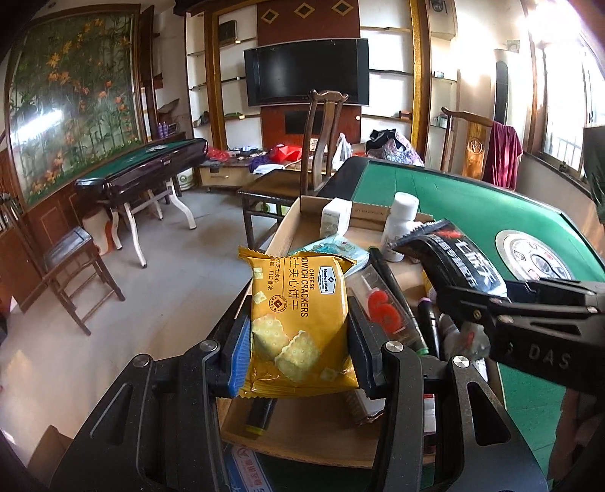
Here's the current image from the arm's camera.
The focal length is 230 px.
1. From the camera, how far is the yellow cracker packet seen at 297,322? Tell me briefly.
0.101 m or so.
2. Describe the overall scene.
A black gripper holds a snack packet above an open cardboard box of assorted items, which sits on a green-topped table. Behind it is a room with wooden chairs, another green-topped table, shelves and a wall-mounted television. A large decorative panel with plants hangs on the left, and bright windows are on the right.
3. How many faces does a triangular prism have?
Five faces
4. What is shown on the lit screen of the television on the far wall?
Nothing is shown, because the television's screen is dark.
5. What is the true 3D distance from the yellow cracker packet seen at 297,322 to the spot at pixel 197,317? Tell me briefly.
~1.218 m
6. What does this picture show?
A black gripper is holding a yellow packet of crackers over a cardboard box of mixed items in a furnished room.
